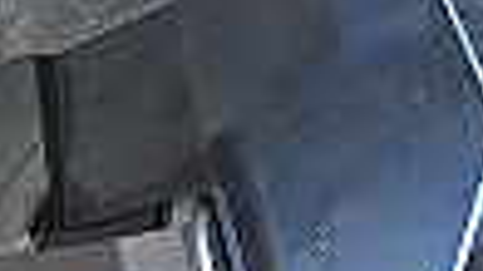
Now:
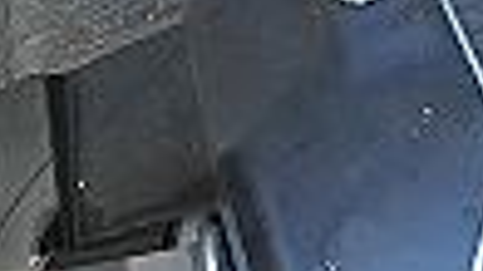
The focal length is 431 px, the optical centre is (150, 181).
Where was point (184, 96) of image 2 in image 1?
[176, 77]
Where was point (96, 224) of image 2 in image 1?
[86, 206]
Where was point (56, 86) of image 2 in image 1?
[47, 67]
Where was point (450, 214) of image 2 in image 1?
[440, 194]
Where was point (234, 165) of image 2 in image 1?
[225, 146]
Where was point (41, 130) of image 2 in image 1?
[31, 112]
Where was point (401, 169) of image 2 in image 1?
[392, 151]
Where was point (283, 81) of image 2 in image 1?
[275, 62]
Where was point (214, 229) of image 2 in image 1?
[207, 209]
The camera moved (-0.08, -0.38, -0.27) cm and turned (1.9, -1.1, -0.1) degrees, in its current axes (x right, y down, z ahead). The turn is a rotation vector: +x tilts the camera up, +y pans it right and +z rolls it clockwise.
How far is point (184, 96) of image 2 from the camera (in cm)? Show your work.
Same point in image 1: (176, 77)
Lens distortion: small
With the camera's turn undone = (176, 77) rotated by (-1.9, 1.1, 0.1) degrees = (184, 92)
Disparity in y = 92 - 96 = -4 px, too small to triangulate
Estimated depth ≈ 49.5 cm
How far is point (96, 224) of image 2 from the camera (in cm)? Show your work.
Same point in image 1: (86, 206)
Lens distortion: small
With the camera's turn undone = (86, 206) rotated by (-1.9, 1.1, 0.1) degrees = (94, 220)
Disparity in y = 220 - 224 = -4 px, too small to triangulate
Estimated depth ≈ 49.4 cm
